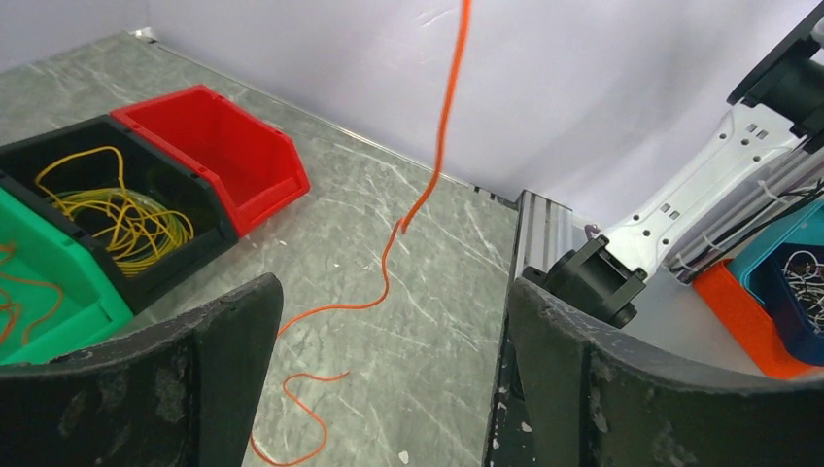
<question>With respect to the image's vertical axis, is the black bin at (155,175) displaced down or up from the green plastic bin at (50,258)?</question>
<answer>up</answer>
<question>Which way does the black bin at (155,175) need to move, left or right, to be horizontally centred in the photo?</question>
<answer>right</answer>
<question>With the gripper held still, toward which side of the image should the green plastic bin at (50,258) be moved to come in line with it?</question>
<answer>right</answer>
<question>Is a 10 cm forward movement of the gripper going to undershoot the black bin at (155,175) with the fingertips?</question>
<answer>yes</answer>
